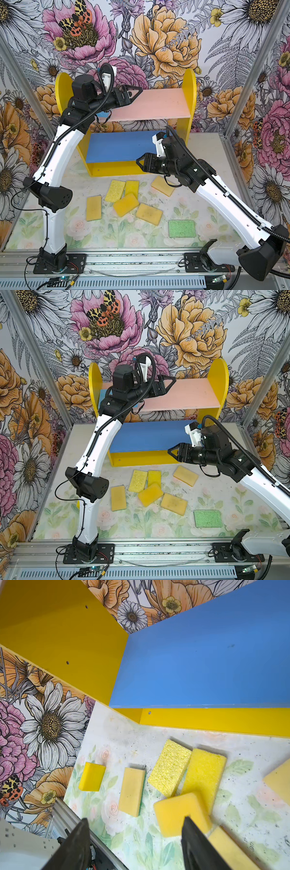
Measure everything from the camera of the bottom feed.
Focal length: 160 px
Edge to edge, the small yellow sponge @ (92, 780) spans 7 cm.
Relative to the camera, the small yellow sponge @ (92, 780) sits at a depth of 54 cm.
